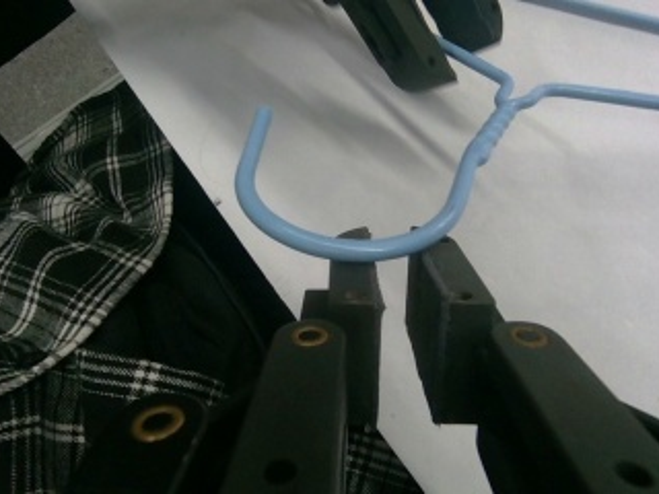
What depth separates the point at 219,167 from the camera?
206mm

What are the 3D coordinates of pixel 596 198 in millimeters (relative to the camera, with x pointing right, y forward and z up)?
(102, 166, 18)

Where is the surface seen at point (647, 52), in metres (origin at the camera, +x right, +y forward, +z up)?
(0.137, 0.186, 0.084)

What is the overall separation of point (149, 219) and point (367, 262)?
0.699 feet

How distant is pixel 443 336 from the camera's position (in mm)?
76

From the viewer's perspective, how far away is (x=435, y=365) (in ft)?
0.260

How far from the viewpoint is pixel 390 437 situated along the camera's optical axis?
150 millimetres

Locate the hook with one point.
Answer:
[258,210]

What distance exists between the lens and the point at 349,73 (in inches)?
8.36

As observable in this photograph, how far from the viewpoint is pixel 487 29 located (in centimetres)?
16.7

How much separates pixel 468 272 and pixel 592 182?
0.116 metres

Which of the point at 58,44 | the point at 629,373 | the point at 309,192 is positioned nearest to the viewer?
the point at 629,373

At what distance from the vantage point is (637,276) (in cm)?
15.3

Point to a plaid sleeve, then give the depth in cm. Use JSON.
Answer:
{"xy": [36, 268], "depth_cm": 21.8}

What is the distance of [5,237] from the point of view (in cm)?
23.4

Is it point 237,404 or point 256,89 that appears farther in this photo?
point 256,89

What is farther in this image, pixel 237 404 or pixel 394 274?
pixel 394 274

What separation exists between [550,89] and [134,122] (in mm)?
270

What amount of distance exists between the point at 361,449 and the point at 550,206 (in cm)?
11.5
